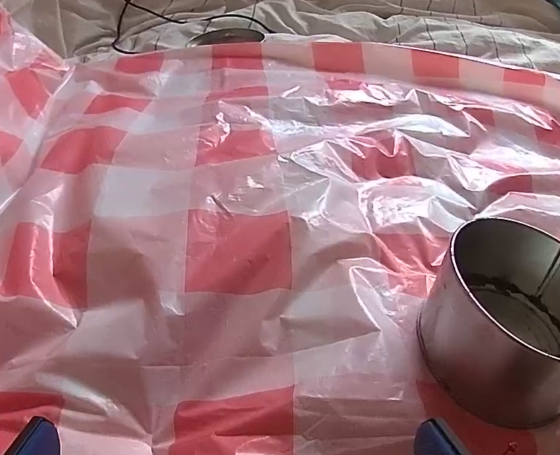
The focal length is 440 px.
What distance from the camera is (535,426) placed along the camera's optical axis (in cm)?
17.0

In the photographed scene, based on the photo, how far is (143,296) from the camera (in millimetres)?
206

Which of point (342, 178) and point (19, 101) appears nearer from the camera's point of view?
point (342, 178)

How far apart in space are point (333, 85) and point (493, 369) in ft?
1.040

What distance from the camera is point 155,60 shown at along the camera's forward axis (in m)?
0.478

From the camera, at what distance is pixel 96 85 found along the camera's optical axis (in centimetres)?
42.0

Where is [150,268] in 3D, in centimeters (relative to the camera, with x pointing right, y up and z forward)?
(-6.5, -2.0, 21.4)

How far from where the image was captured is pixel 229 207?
0.822ft

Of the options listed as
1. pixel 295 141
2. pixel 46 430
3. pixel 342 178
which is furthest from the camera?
pixel 295 141

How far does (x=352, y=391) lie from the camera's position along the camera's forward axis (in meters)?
0.176

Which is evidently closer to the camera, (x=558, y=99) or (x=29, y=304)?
(x=29, y=304)

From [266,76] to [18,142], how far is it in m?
0.249

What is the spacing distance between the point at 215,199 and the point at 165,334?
0.091 metres

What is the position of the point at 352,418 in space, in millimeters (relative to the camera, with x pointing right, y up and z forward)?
(32, -78, 168)

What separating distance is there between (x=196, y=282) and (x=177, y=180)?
84 millimetres

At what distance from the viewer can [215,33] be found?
55.4 cm

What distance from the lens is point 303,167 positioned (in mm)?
288

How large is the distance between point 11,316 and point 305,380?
0.501 ft

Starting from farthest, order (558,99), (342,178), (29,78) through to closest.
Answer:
(558,99), (29,78), (342,178)

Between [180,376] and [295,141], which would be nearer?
[180,376]

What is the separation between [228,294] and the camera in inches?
8.36

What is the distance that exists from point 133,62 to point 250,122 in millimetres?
226

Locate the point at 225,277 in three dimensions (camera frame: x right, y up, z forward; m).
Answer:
(-0.027, -0.025, 0.217)
